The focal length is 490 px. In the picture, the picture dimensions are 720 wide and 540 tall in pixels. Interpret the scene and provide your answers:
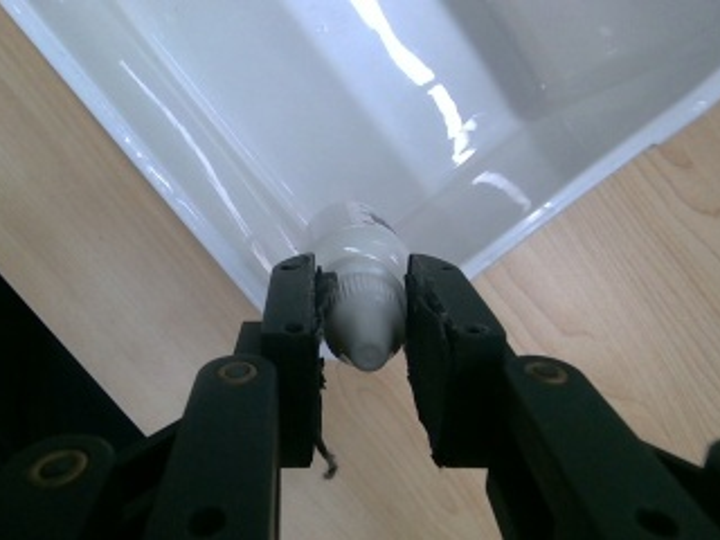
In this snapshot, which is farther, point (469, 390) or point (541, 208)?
point (541, 208)

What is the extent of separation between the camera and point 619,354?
302 mm

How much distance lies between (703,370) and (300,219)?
0.256 meters

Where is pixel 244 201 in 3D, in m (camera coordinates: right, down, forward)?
(-0.066, -0.039, 0.272)

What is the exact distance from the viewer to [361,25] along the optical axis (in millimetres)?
259

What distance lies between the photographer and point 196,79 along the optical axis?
259 mm

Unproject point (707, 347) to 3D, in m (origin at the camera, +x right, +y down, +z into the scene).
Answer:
(0.205, 0.046, 0.304)

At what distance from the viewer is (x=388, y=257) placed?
11.4cm

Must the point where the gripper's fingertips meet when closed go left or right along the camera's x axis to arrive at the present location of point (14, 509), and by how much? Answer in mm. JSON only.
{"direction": "left", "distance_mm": 36}

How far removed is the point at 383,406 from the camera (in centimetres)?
30.1

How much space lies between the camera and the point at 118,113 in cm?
14.6

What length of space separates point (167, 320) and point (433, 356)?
0.237 meters

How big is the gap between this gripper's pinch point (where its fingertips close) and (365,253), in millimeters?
10

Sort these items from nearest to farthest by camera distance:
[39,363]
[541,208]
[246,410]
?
[246,410]
[541,208]
[39,363]

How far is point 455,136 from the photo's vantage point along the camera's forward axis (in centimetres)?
27.2

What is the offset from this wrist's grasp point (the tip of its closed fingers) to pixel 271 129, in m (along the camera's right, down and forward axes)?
(-0.049, -0.084, 0.153)

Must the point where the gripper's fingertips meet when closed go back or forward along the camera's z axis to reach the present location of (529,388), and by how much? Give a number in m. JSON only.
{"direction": "back", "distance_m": 0.043}

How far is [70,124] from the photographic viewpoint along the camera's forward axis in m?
0.260

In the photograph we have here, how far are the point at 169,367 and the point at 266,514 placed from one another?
26.7cm

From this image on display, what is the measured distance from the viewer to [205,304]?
0.931 feet

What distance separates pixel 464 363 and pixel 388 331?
20mm

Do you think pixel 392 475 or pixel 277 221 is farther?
pixel 392 475

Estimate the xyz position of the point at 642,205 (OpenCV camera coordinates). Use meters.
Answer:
(0.157, -0.036, 0.285)

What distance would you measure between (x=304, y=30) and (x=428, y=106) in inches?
3.05

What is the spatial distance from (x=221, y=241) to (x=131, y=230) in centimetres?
15.0

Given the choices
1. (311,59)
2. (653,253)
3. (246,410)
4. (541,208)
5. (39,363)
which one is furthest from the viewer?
(39,363)

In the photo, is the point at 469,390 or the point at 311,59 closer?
the point at 469,390
